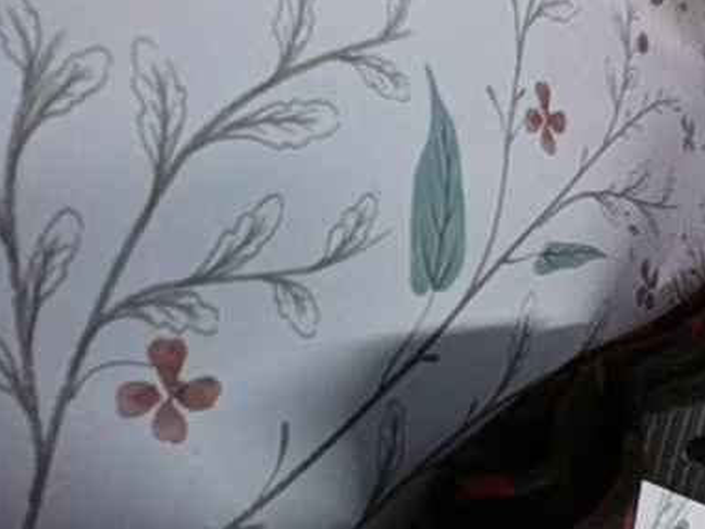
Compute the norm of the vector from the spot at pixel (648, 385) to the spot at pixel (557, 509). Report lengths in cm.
4.9 cm.
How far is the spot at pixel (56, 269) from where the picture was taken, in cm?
6.1 cm.
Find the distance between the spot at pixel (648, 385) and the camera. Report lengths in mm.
122 mm.
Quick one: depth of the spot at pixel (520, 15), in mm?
111 mm.
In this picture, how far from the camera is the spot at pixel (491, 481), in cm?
9.0 cm.
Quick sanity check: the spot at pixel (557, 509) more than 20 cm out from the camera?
Nope.
